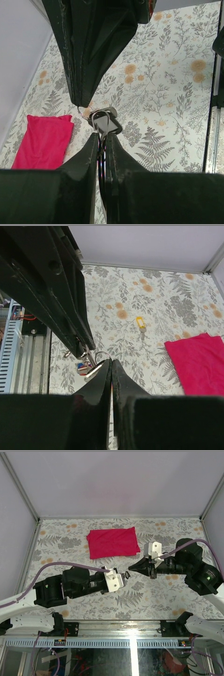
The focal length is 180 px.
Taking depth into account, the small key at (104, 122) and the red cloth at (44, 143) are 50.8 centimetres apart.
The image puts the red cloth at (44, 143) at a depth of 60.7 centimetres.
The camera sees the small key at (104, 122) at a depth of 16.1 centimetres.
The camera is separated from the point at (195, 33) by 56.1 centimetres.
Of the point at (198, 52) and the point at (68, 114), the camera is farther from the point at (68, 114).
